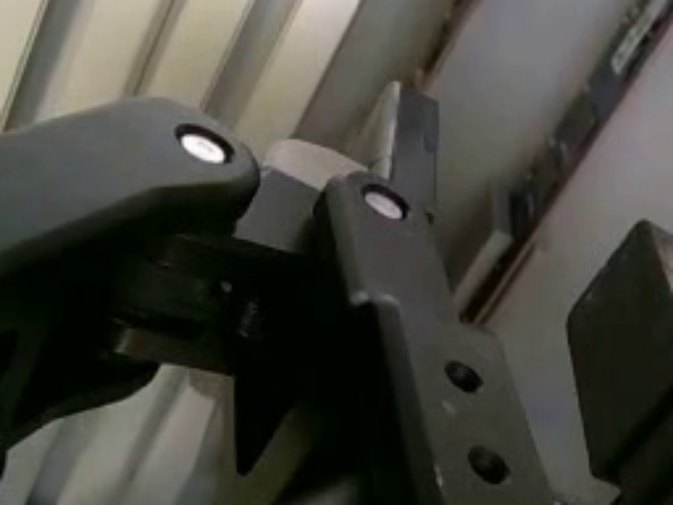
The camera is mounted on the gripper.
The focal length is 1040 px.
Is it the ram at [624, 82] or the spot at pixel [429, 395] that's farther from the camera?
the ram at [624, 82]
depth from camera for the spot at pixel [74, 48]
I need it in centimetres.
24.0 cm
How far from the camera would you say the spot at pixel [106, 316] is? I need it in centimetres.
10.8 cm
Tell me the distance between the camera and the spot at pixel [345, 477]. I need it in centimetres.
8.5 cm
